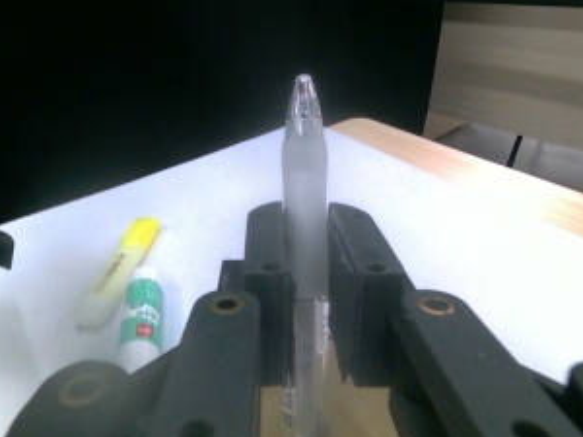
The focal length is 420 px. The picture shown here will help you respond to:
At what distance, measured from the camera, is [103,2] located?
678 mm

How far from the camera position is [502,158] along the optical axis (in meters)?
1.856

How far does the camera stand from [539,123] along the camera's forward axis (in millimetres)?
1439

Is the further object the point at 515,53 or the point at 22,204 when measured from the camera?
the point at 515,53

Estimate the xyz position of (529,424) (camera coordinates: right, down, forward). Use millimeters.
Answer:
(25, 22, 47)

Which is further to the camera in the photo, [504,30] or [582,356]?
[504,30]

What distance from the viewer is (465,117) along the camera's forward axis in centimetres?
165.5

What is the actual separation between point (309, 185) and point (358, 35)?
3.516 feet

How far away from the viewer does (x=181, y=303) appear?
305 mm

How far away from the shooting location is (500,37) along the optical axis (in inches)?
56.26

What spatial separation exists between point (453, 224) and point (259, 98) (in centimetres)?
67.4

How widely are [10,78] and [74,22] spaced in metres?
0.137

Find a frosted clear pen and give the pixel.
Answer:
(304, 175)

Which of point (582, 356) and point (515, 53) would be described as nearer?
point (582, 356)

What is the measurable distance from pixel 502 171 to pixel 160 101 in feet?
2.001

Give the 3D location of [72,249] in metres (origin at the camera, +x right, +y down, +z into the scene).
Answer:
(-0.200, 0.028, 0.374)

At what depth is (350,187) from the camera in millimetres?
424

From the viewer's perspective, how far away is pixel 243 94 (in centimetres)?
91.0
